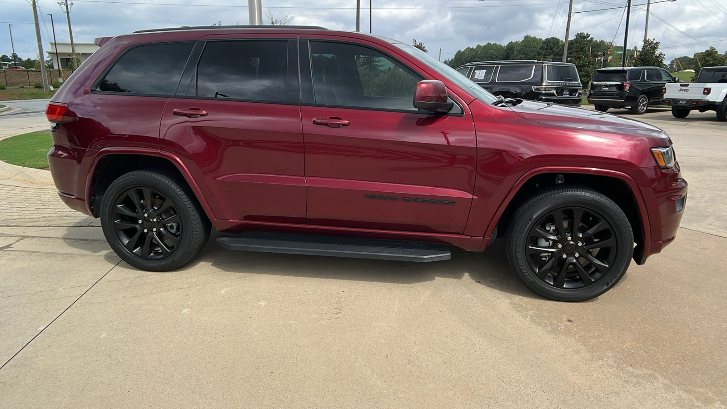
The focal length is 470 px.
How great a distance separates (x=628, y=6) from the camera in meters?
33.1

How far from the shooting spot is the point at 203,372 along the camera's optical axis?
2.61 m

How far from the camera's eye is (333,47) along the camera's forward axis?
3.52 meters

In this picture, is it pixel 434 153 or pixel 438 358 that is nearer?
pixel 438 358

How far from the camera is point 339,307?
3.34 metres

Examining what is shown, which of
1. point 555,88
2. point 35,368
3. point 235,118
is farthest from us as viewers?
point 555,88

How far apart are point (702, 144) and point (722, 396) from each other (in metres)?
10.6

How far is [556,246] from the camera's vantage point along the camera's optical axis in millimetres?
3389

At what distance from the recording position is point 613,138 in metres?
3.14

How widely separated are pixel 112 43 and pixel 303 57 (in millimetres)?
1653

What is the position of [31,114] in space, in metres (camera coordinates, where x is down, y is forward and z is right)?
(-3.83, 20.05, -14.15)

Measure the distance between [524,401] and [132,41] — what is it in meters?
3.78

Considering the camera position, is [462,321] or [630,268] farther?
[630,268]

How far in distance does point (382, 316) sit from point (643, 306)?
1909mm

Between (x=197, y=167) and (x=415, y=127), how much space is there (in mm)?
1662

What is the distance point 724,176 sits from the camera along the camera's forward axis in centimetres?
748

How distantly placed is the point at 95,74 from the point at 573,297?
13.3 ft

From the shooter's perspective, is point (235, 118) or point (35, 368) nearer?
point (35, 368)

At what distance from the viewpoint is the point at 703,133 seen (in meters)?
13.0

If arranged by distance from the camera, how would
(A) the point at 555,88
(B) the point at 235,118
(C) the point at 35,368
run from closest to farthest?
(C) the point at 35,368, (B) the point at 235,118, (A) the point at 555,88

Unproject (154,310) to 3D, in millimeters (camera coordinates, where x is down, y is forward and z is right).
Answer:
(737, 3281, -1460)

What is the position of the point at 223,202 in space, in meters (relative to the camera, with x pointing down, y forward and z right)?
(-0.02, 3.63, -1.08)

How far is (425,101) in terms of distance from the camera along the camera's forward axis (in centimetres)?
308
